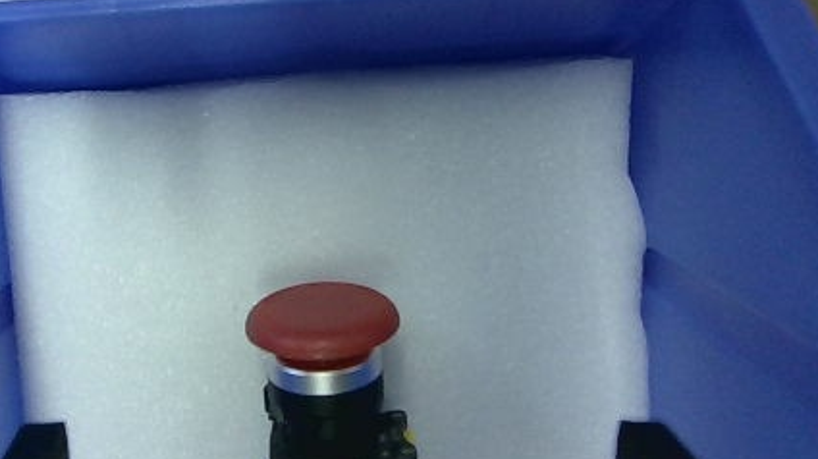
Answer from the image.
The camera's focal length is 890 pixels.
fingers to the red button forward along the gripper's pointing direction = 2.1 inches.
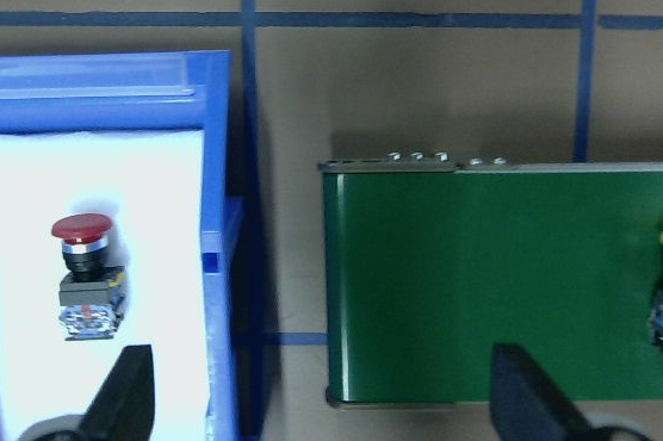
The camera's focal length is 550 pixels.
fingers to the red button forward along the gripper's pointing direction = 7.2 inches.
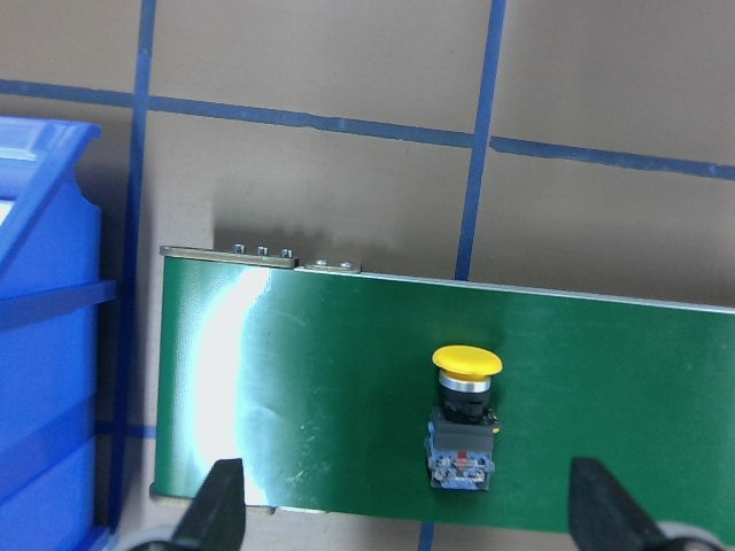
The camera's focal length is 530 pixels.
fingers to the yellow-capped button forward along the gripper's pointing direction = 6.0 inches.
